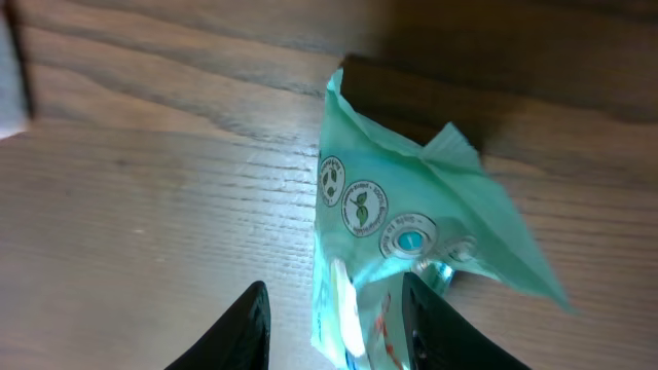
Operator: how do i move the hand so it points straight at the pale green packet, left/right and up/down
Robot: Right 0.022 meters / up 0.031 meters.
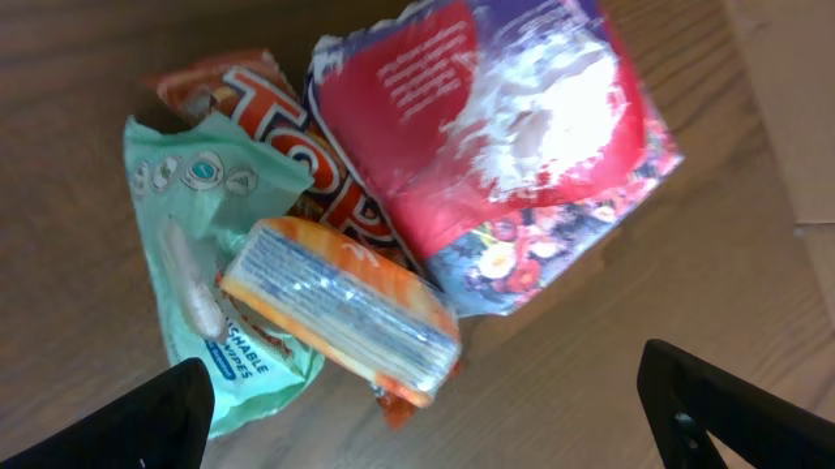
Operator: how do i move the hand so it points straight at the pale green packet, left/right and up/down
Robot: Left 0.066 meters / up 0.029 meters.
